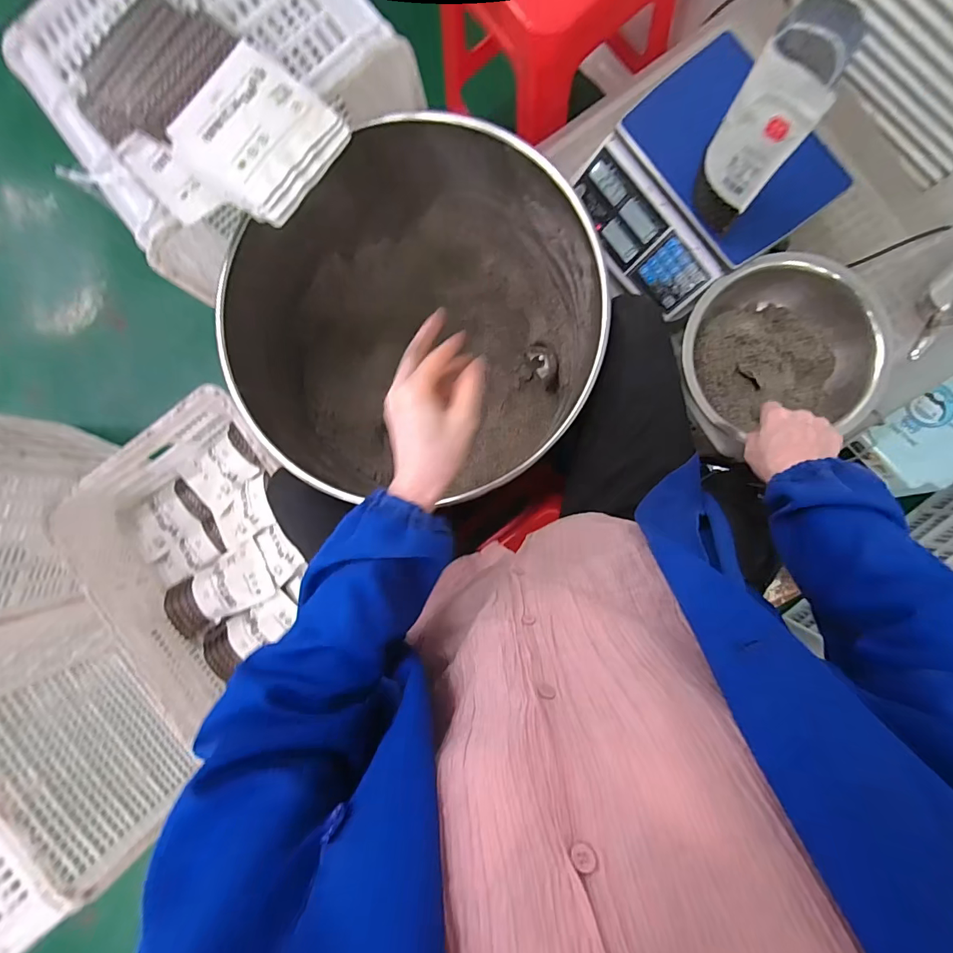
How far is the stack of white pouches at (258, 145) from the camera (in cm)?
49.8
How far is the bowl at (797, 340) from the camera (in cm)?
64.4
